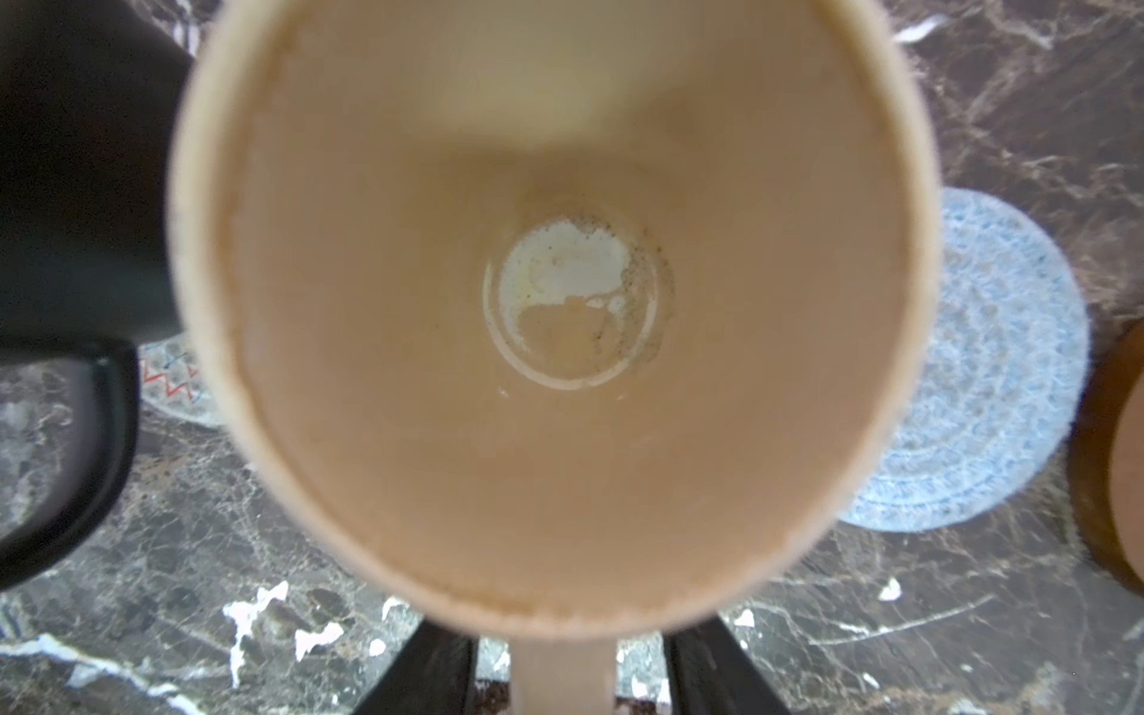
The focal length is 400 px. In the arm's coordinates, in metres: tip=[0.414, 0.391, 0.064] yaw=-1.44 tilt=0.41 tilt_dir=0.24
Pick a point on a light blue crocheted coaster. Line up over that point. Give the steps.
Light blue crocheted coaster: pixel (991, 371)
Spot straight below the gripper: (570, 499)
Error right in the image: about 0.137 m
Error up in the image: about 0.045 m
Image right, in the arm's axes = (cos(yaw), sin(yaw)) = (cos(-1.44), sin(-1.44)) = (0.130, -0.991)
Image up, in the arm's axes = (-sin(yaw), cos(yaw)) = (0.991, 0.130)
Move = error right * image right + error up * image up = 0.137 * (0.130, -0.991) + 0.045 * (0.991, 0.130) = (0.062, -0.130) m
New position = tip + move = (0.414, 0.391) + (0.062, -0.130) = (0.476, 0.261) m
Distance to move = sqrt(0.062^2 + (-0.130)^2) = 0.144 m
Lined up to begin with (within 0.02 m)? 0.144 >= 0.02, so no
